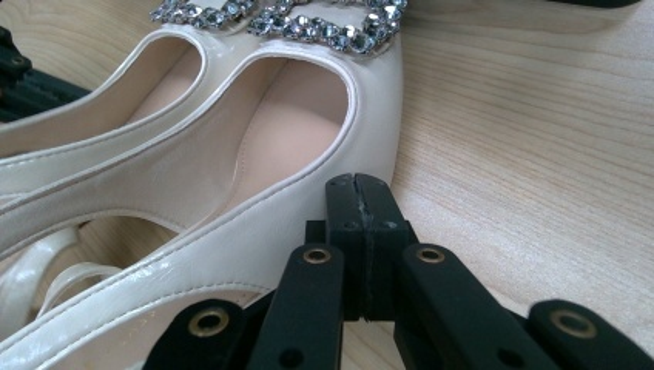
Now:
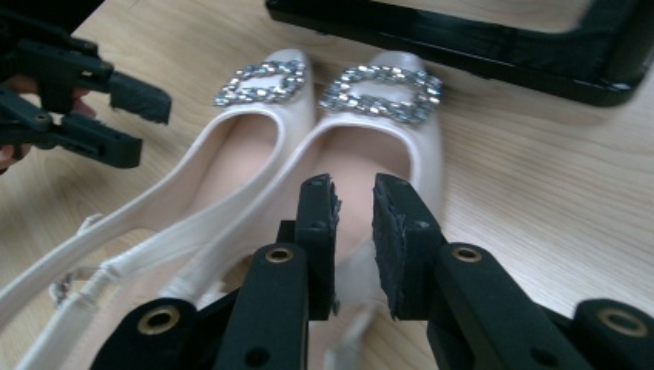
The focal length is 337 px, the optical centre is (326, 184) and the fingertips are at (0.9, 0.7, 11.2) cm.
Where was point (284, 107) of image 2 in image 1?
[218, 37]
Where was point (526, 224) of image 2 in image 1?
[515, 161]
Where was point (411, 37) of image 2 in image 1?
out of view
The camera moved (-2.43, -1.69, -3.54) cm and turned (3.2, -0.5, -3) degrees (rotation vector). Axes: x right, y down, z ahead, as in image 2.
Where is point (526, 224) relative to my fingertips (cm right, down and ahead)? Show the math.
Match in image 1: (515, 161)
Lens distortion: small
With the camera's turn undone = (515, 161) rotated by (-3.2, 0.5, 3) degrees = (519, 190)
Disparity in y = 190 - 224 = -34 px
Pixels from centre = 190 - 184 = 6 px
Depth = (focal length * move down - pixels from centre * move ahead) / disparity = (337 * (-1.69) - 6 * (-3.54)) / (-34) = (-569.53 - (-21.24)) / (-34) = -548.29 / (-34) = 16.1 cm
Right of the camera = (x - centre x) * depth / focal length = (526 - 326) * 16.1 / 337 = 9.6 cm
Down from the camera = (y - centre y) * depth / focal length = (224 - 184) * 16.1 / 337 = 1.9 cm
Offset = (right, down, depth) - fingertips = (9.6, 1.9, 16.1) - (0.9, 0.7, 11.2) = (8.7, 1.2, 4.9) cm
Between the fingers? no
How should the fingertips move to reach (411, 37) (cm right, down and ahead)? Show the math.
Match in image 1: out of view, so can't triangulate
Depth by eye: about 21.7 cm
Right of the camera = (x - centre x) * depth / focal length = (411 - 326) * 21.7 / 337 = 5.5 cm
Down from the camera = (y - centre y) * depth / focal length = (37 - 184) * 21.7 / 337 = -9.5 cm
Offset = (right, down, depth) - fingertips = (5.5, -9.5, 21.7) - (0.9, 0.7, 11.2) = (4.6, -10.2, 10.5) cm
Between the fingers? no
